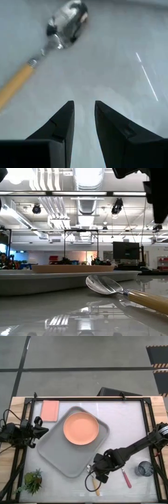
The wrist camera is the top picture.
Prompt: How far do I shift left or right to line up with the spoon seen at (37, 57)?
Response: Close to 59 millimeters to the left.

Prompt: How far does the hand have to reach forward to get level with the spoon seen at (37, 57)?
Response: The spoon seen at (37, 57) is 105 millimeters ahead.

